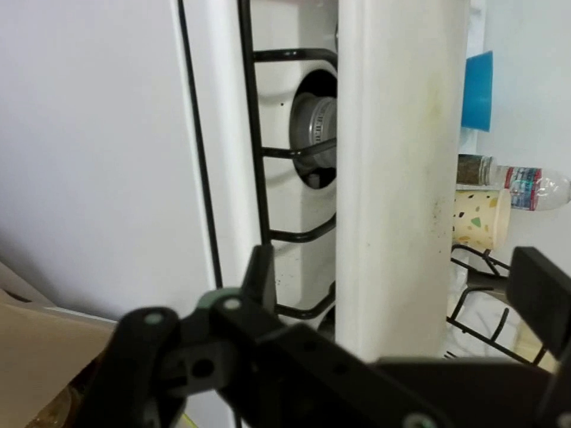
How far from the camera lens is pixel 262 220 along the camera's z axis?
0.948 feet

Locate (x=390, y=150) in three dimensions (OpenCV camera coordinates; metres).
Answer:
(0.084, -0.051, 0.343)

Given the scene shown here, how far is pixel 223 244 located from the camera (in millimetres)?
288

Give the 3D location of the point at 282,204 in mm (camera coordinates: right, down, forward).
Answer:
(-2, -8, 346)

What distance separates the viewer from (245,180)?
0.273 m

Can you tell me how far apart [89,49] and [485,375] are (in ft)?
1.004

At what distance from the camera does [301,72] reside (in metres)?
0.340

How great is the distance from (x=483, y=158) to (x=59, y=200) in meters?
0.510

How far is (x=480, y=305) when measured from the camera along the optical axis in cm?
75.5

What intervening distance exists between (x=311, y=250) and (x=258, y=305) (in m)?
0.278

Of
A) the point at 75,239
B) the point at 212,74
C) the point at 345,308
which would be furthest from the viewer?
the point at 75,239

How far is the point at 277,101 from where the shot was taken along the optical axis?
0.319 meters

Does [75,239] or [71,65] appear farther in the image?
[75,239]

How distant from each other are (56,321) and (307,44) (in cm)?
27.3

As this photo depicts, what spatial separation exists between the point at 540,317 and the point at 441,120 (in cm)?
34.4

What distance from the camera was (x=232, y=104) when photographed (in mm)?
257

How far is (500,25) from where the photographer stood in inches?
27.58

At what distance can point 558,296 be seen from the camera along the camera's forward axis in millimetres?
123

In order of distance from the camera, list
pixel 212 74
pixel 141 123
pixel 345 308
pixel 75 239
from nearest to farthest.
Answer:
pixel 212 74 < pixel 141 123 < pixel 345 308 < pixel 75 239

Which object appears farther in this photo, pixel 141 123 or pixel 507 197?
pixel 507 197

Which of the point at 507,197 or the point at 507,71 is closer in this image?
the point at 507,197

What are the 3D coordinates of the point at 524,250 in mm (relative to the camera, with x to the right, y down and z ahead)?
(82, 13, 145)

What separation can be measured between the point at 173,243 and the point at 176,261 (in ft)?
0.044
